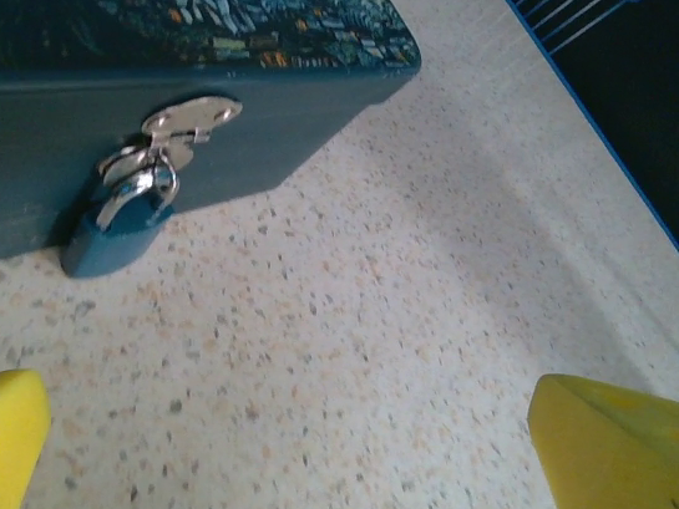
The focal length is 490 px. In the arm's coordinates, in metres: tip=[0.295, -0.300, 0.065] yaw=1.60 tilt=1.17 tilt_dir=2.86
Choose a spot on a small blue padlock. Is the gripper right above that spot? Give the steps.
Small blue padlock: at (115, 240)
Going straight down, the gripper lands at: (173, 439)
Offset right in the image ≈ -0.031 m
Offset up in the image ≈ 0.039 m
Image right, in the arm's axes = (cos(yaw), sin(yaw)) = (cos(1.60), sin(1.60)) = (-0.029, 1.000)
Image up, in the arm's axes = (-sin(yaw), cos(yaw)) = (-1.000, -0.029)
Move = offset right × image right + offset up × image up = -0.031 × (-0.029, 1.000) + 0.039 × (-1.000, -0.029) = (-0.038, -0.032) m
Goal = tip + move = (0.295, -0.300) + (-0.038, -0.032) = (0.257, -0.332) m
Length of the move = √((-0.038)² + (-0.032)²) = 0.050 m
Lined up (within 0.02 m)? 0.050 ≥ 0.02, so no
